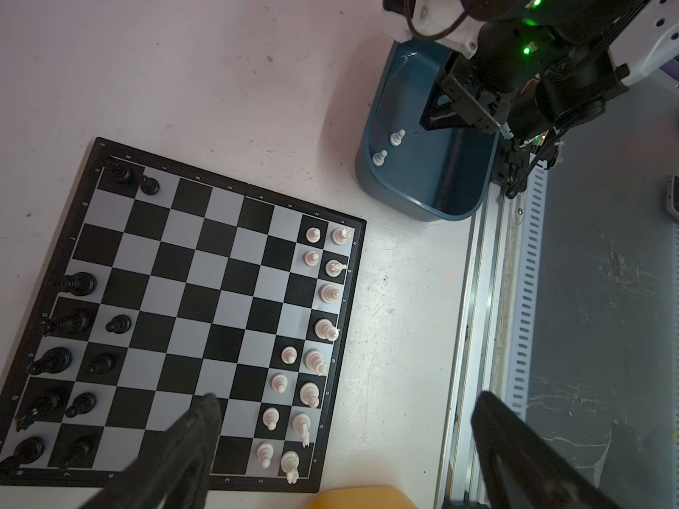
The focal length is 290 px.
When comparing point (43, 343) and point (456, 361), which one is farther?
point (456, 361)

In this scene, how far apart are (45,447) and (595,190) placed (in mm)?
783

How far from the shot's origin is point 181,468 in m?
0.08

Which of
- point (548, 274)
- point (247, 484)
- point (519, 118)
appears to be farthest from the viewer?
point (548, 274)

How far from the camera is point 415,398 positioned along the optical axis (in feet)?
1.19

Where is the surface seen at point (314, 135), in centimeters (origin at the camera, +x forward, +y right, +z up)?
(35.4, -3.0, 13.8)

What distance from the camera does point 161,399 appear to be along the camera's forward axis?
26.9cm

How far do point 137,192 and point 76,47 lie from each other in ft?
0.52

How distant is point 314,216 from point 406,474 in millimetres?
310

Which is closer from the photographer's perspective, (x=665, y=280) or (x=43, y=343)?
(x=43, y=343)

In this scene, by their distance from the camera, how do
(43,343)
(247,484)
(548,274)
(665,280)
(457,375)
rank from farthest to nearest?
1. (665,280)
2. (548,274)
3. (457,375)
4. (247,484)
5. (43,343)

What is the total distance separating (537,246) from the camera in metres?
0.44

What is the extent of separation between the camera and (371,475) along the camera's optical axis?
33.6 cm

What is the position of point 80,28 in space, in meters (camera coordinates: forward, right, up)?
(0.293, -0.264, 0.216)

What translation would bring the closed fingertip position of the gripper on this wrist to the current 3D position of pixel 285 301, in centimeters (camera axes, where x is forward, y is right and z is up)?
(21.4, -5.8, 0.2)

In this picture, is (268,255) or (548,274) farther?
(548,274)

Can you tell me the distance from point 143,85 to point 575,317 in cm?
65.8

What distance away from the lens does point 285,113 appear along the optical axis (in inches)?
13.62

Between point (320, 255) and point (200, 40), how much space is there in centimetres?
26.7

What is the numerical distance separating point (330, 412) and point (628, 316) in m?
0.54

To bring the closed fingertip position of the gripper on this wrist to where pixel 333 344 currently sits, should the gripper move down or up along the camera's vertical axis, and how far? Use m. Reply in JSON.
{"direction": "down", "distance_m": 0.044}

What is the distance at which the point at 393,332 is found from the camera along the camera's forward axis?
1.184 ft

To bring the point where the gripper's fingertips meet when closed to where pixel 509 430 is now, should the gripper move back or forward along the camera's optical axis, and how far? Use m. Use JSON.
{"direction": "back", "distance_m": 0.020}

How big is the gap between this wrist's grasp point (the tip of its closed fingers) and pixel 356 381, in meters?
0.26

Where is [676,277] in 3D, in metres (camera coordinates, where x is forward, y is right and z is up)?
(0.535, 0.648, -0.041)

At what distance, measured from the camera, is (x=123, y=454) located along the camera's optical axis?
0.845 ft

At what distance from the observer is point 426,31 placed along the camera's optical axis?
0.777ft
